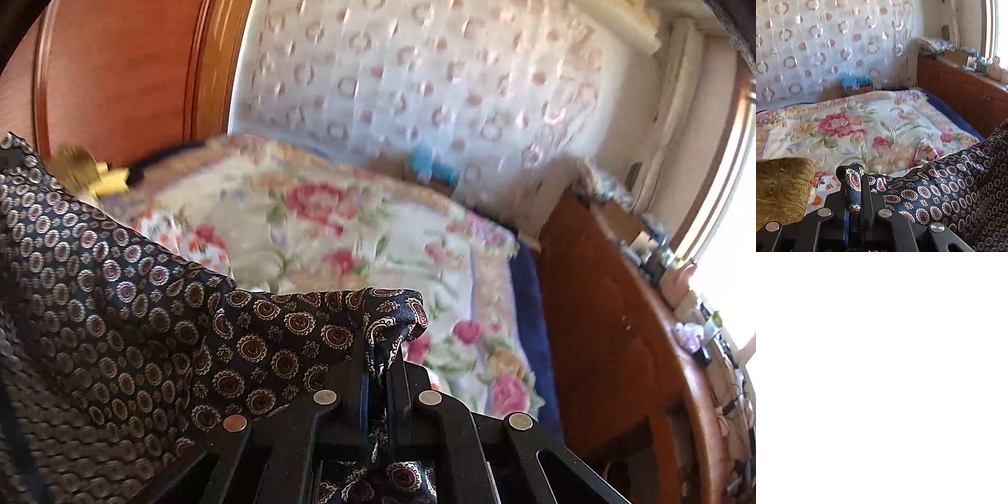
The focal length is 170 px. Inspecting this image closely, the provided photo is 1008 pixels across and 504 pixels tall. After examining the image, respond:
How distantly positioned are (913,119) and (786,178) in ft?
2.99

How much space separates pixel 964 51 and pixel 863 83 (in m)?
1.24

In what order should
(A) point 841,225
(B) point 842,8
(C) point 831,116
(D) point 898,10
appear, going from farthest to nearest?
(D) point 898,10
(B) point 842,8
(C) point 831,116
(A) point 841,225

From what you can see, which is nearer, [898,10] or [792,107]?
[792,107]

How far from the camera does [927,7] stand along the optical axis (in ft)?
5.67

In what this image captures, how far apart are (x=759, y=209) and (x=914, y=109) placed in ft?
3.59

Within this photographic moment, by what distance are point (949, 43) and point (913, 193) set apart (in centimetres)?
208.4

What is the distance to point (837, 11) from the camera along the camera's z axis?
1419 millimetres

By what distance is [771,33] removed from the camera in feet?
4.02

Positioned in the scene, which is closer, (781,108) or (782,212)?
(782,212)

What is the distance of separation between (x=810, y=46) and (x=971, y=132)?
1.63 meters

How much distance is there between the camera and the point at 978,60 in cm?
153.8

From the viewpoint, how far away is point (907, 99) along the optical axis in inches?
50.80

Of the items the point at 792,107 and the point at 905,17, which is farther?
the point at 905,17

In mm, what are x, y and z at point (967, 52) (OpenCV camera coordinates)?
(997, -840, 1612)

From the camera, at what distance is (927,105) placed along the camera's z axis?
4.040 feet

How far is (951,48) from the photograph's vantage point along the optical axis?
1.72 meters

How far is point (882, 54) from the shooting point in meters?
1.84

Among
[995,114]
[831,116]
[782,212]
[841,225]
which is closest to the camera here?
[841,225]

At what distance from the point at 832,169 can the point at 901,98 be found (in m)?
0.84

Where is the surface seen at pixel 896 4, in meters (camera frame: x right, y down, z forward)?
(0.226, -1.418, 1.587)

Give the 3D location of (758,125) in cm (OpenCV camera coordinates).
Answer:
(-77.3, -2.0, 85.4)

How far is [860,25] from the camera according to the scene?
5.234 ft
